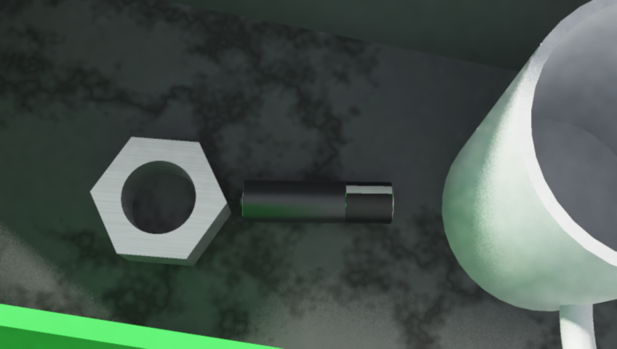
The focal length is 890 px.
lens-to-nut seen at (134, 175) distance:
29.4 cm.
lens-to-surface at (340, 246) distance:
30.5 cm.
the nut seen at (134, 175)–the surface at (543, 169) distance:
14.0 cm.
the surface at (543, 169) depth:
30.8 cm.
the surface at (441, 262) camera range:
30.5 cm.
